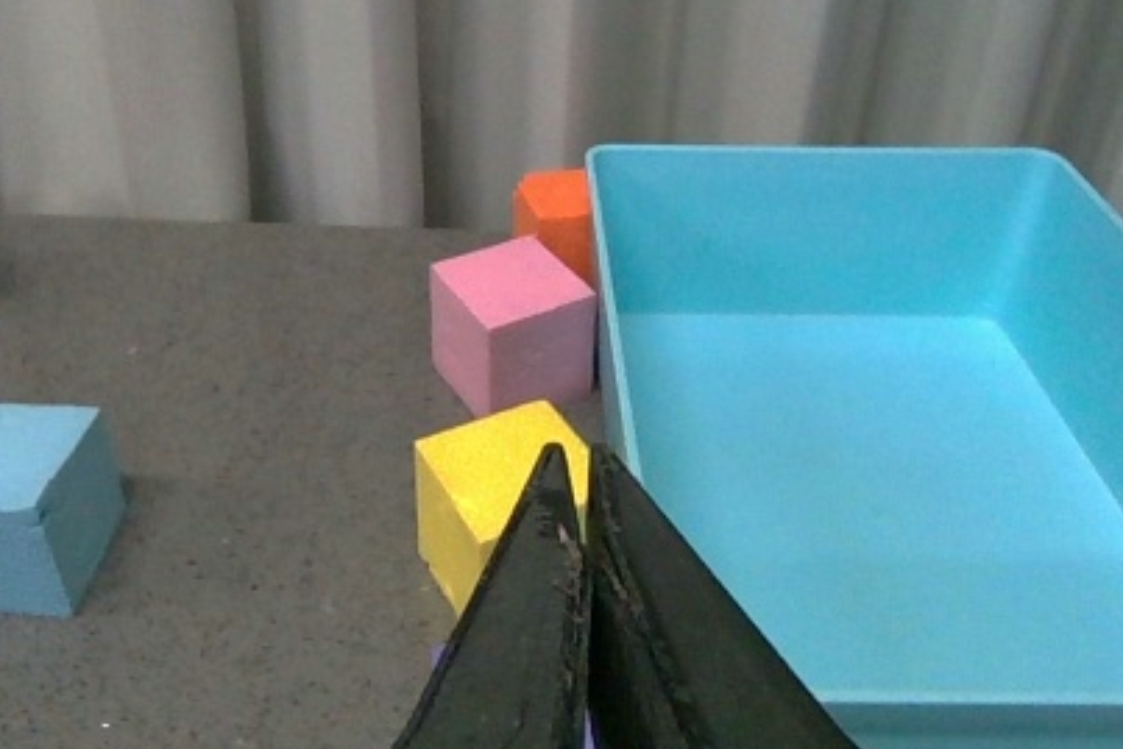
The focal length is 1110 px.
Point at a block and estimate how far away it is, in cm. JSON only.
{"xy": [12, 510], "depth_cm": 40.6}
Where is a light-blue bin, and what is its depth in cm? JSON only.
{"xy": [971, 455], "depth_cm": 51.3}
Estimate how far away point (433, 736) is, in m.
0.066
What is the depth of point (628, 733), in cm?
7.7
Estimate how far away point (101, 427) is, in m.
0.456
